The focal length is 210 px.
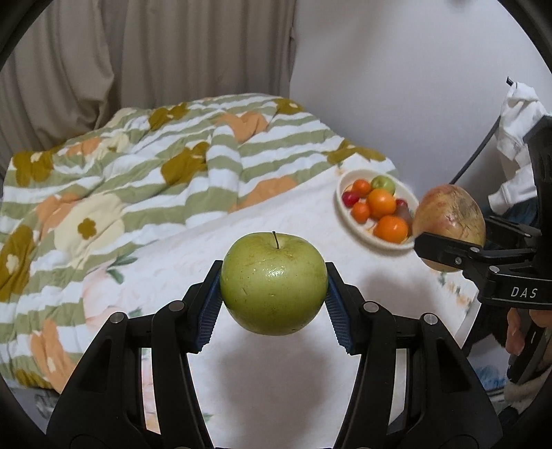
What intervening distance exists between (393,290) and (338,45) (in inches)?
44.24

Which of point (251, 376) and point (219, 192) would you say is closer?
point (251, 376)

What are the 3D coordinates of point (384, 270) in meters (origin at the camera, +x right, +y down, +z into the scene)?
(0.181, 0.098, 0.309)

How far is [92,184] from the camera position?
55.3 cm

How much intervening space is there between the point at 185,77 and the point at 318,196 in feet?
3.78

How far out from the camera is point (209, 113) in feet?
2.94

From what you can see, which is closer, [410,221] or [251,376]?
[251,376]

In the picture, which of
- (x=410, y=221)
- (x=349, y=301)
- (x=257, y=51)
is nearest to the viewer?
(x=349, y=301)

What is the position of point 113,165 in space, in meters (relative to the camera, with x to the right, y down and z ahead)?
(-0.592, -0.168, 0.603)

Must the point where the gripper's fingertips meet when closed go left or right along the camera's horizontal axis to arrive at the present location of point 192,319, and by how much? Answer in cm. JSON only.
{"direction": "left", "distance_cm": 3.1}

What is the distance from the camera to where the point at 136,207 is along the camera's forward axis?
1.770ft

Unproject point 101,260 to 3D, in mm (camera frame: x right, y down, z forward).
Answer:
(-464, 130, 417)

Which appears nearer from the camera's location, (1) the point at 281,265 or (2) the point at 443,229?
(1) the point at 281,265

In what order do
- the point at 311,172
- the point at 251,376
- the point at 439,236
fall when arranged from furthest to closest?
the point at 311,172 > the point at 251,376 > the point at 439,236

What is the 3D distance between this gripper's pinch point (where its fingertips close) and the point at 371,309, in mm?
70

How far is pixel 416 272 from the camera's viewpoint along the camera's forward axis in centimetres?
31.1

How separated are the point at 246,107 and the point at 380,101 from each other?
2.177 feet

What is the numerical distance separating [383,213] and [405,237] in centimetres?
5.8

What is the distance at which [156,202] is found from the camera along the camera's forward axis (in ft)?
1.85

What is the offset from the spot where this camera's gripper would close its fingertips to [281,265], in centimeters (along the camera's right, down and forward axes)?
(0.3, -1.3, -4.7)

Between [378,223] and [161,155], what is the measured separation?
738 millimetres

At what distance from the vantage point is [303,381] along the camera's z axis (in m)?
0.20

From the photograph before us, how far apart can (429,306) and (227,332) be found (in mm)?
328

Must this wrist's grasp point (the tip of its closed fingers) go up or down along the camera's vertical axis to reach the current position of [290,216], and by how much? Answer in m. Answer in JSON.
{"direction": "up", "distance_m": 0.027}

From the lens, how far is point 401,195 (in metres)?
0.41

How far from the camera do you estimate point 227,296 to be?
0.286ft

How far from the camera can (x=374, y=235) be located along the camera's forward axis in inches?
13.09
